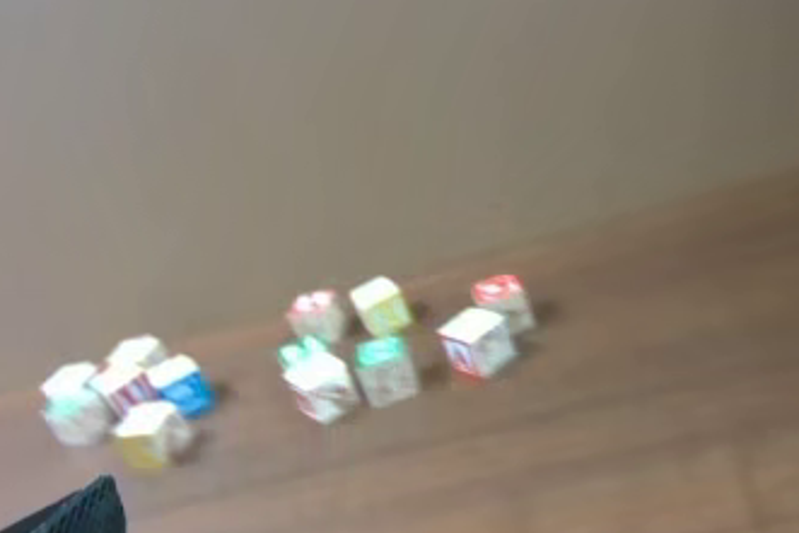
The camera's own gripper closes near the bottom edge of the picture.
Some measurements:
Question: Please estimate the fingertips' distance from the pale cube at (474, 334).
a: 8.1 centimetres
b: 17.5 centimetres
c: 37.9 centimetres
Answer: c

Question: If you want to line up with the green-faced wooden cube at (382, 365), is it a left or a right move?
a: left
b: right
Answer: a

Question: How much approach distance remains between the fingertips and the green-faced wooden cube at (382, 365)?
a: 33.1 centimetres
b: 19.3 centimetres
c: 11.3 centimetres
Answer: a

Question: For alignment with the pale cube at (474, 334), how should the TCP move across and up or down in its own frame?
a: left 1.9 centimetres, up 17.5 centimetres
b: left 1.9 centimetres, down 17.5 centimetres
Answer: b

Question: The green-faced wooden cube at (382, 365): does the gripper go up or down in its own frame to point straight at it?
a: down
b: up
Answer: a

